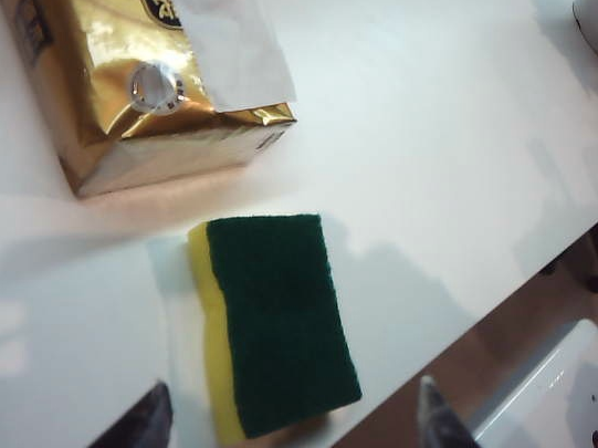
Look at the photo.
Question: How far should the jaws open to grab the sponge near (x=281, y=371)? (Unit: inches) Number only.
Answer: 2.7

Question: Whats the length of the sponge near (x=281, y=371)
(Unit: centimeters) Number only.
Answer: 9.9

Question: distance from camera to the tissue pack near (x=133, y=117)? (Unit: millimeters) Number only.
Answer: 201

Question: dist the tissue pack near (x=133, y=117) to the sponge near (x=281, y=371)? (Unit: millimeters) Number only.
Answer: 131

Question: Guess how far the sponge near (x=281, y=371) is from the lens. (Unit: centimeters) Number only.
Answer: 23.7

